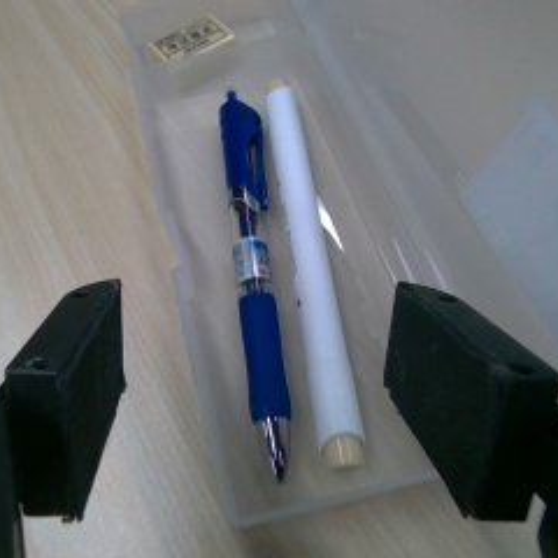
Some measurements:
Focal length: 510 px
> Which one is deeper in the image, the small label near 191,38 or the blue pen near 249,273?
The small label
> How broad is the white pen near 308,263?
0.4 inches
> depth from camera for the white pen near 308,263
6.2 inches
